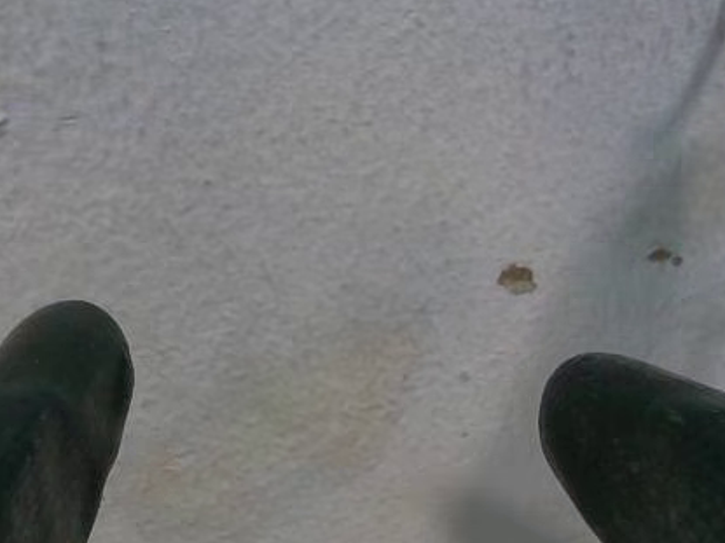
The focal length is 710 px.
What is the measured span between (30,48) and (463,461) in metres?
0.134

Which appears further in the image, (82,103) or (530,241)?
(530,241)

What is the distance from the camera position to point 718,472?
0.231 feet

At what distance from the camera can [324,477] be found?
0.171 m

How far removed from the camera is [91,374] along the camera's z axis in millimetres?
83

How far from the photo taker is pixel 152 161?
0.132 m

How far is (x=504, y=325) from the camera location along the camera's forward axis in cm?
16.7

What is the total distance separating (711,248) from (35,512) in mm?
159

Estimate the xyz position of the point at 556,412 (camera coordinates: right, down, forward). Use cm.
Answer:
(2.7, 2.0, 10.2)

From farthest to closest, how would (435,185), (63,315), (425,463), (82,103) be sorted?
1. (425,463)
2. (435,185)
3. (82,103)
4. (63,315)

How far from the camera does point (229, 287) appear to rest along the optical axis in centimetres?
14.6

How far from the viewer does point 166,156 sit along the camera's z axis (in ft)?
0.435

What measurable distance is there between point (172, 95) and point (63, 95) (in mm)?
19

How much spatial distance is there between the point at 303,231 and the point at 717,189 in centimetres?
9.4

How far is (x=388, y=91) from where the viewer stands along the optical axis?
140mm

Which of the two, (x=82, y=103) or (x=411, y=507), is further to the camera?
(x=411, y=507)

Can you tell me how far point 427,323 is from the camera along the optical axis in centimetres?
16.2

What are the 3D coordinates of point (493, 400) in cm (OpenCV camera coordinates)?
(3.1, 3.2, 17.4)

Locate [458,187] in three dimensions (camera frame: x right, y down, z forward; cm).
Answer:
(1.9, -1.7, 15.1)

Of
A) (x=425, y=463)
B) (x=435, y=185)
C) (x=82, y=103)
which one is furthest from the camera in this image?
(x=425, y=463)

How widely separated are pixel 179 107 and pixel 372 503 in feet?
0.353

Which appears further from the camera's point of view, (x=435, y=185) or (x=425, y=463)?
(x=425, y=463)

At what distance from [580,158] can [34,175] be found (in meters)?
0.110
